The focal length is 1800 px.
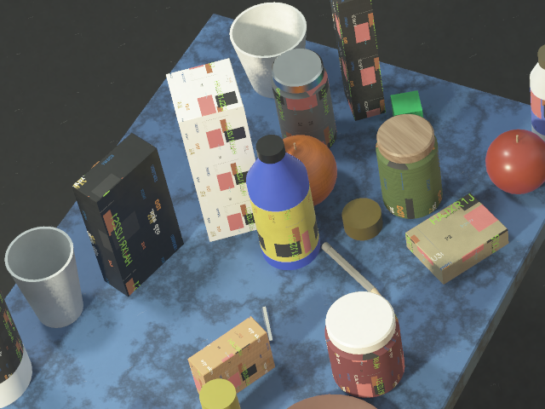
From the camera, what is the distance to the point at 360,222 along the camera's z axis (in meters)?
2.01

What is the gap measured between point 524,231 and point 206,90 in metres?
0.39

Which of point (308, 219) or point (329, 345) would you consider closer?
point (329, 345)

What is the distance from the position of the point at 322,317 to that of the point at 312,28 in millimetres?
1228

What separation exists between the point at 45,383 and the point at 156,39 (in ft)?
4.22

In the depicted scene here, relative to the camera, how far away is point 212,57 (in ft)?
7.33

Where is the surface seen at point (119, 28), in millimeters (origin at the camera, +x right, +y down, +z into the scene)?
(-269, -310, 3176)

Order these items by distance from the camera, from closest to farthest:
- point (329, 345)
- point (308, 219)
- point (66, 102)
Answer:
point (329, 345), point (308, 219), point (66, 102)

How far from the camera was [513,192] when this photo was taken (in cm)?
200.9

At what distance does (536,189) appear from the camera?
6.661 feet

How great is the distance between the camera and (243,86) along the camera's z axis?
219.4 centimetres

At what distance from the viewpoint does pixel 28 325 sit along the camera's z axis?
6.582 ft

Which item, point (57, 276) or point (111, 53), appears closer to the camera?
point (57, 276)

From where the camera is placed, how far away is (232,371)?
1879mm

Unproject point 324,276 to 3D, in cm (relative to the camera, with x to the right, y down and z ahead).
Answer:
(5.8, 8.0, 199.3)

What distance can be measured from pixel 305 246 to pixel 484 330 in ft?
0.72

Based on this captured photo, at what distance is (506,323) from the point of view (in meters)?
2.67
